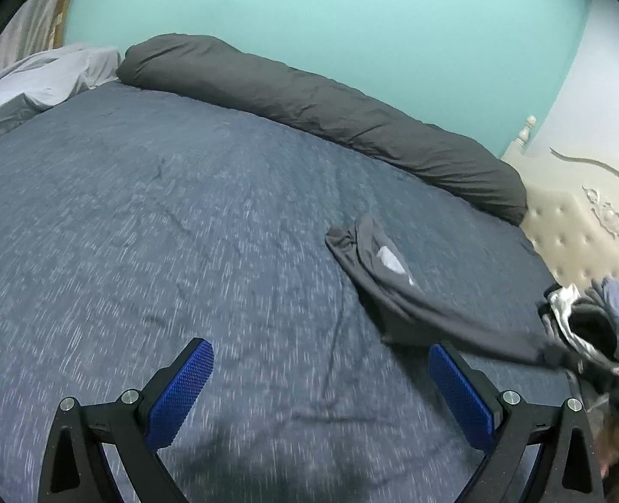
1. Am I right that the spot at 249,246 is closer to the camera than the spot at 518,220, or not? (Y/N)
Y
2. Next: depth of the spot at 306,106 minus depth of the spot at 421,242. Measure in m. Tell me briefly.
The spot at 306,106 is 0.211 m farther back.
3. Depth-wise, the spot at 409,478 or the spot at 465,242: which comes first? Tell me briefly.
Going with the spot at 409,478.
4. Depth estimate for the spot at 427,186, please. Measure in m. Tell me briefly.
Approximately 0.887 m.
